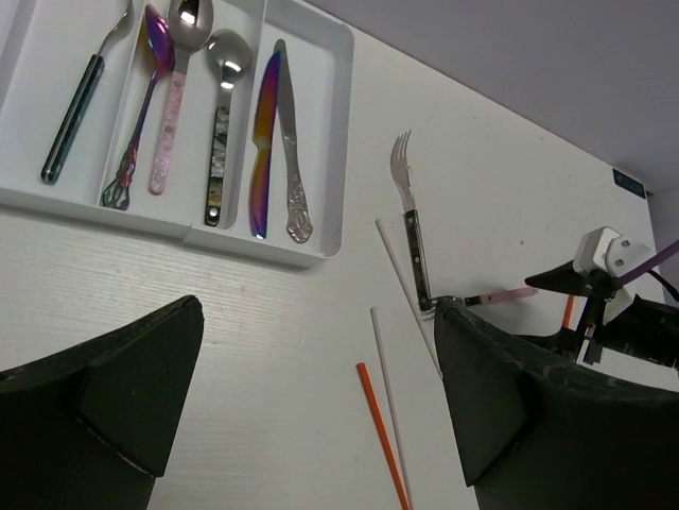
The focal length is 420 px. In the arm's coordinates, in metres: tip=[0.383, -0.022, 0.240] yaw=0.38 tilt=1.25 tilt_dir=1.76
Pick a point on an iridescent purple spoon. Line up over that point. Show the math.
Iridescent purple spoon: at (117, 196)
Going straight down, the gripper lands at: (185, 354)
Offset right in the image ≈ -0.068 m
Offset up in the image ≈ 0.118 m
Image right, in the arm's axes = (cos(yaw), sin(yaw)) = (cos(0.38), sin(0.38)) = (0.929, 0.371)
Image up, in the arm's axes = (-sin(yaw), cos(yaw)) = (-0.371, 0.929)
Move = offset right · image right + offset up · image up = -0.068 · (0.929, 0.371) + 0.118 · (-0.371, 0.929) = (-0.107, 0.084) m
New position = tip + move = (0.383, -0.022) + (-0.107, 0.084) = (0.276, 0.062) m
Length of the move = √((-0.107)² + 0.084²) = 0.136 m
Already lined up (within 0.02 m)? 0.136 ≥ 0.02, so no
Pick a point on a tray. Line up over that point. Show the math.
Tray: at (40, 73)
Going straight down, the gripper lands at: (185, 354)
Offset right in the image ≈ -0.138 m
Offset up in the image ≈ 0.210 m
Image right, in the arm's axes = (cos(yaw), sin(yaw)) = (cos(0.38), sin(0.38)) = (0.929, 0.371)
Image up, in the arm's axes = (-sin(yaw), cos(yaw)) = (-0.371, 0.929)
Move = offset right · image right + offset up · image up = -0.138 · (0.929, 0.371) + 0.210 · (-0.371, 0.929) = (-0.206, 0.144) m
New position = tip + move = (0.383, -0.022) + (-0.206, 0.144) = (0.177, 0.122) m
Length of the move = √((-0.206)² + 0.144²) = 0.251 m
Already lined up (within 0.02 m)? 0.251 ≥ 0.02, so no
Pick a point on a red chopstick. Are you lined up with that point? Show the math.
Red chopstick: at (362, 367)
Going straight down, the gripper lands at: (185, 354)
Offset right in the image ≈ 0.169 m
Offset up in the image ≈ -0.004 m
Image right, in the arm's axes = (cos(yaw), sin(yaw)) = (cos(0.38), sin(0.38)) = (0.929, 0.371)
Image up, in the arm's axes = (-sin(yaw), cos(yaw)) = (-0.371, 0.929)
Move = offset right · image right + offset up · image up = 0.169 · (0.929, 0.371) + (-0.004) · (-0.371, 0.929) = (0.158, 0.059) m
New position = tip + move = (0.383, -0.022) + (0.158, 0.059) = (0.541, 0.037) m
Length of the move = √(0.158² + 0.059²) = 0.169 m
Lined up (within 0.02 m)? 0.169 ≥ 0.02, so no
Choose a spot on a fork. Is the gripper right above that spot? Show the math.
Fork: at (399, 153)
Going straight down, the gripper lands at: (185, 354)
Offset right in the image ≈ 0.222 m
Offset up in the image ≈ 0.247 m
Image right, in the arm's axes = (cos(yaw), sin(yaw)) = (cos(0.38), sin(0.38)) = (0.929, 0.371)
Image up, in the arm's axes = (-sin(yaw), cos(yaw)) = (-0.371, 0.929)
Move = offset right · image right + offset up · image up = 0.222 · (0.929, 0.371) + 0.247 · (-0.371, 0.929) = (0.115, 0.312) m
New position = tip + move = (0.383, -0.022) + (0.115, 0.312) = (0.498, 0.290) m
Length of the move = √(0.115² + 0.312²) = 0.333 m
Lined up (within 0.02 m)? 0.333 ≥ 0.02, so no
